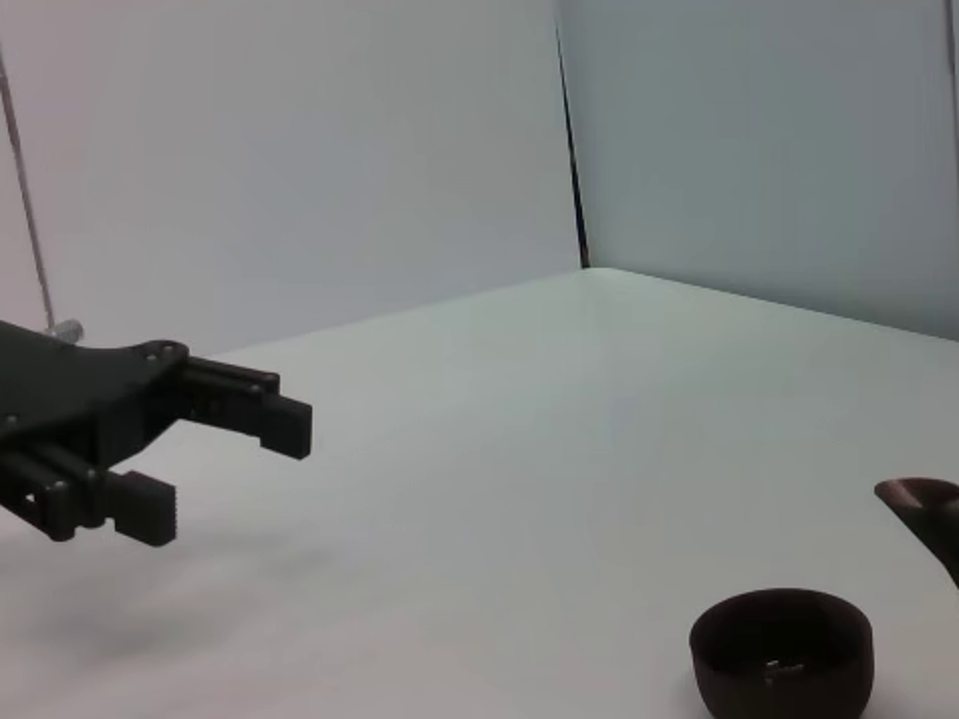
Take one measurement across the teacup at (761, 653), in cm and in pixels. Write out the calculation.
Physical size ≈ 5.1 cm
Edge pixels: (692, 653), (873, 653)
Size in pixels = 873 - 692 = 181 px
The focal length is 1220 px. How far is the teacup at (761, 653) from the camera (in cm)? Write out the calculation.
Depth = focal length * physical size / size in pixels = 1220 * 5.1 / 181 = 34.4 cm
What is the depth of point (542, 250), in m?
1.000
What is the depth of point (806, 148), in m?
0.787
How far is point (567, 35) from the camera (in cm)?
98.7
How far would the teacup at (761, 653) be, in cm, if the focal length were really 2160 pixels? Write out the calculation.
Depth = focal length * physical size / size in pixels = 2160 * 5.1 / 181 = 60.9 cm
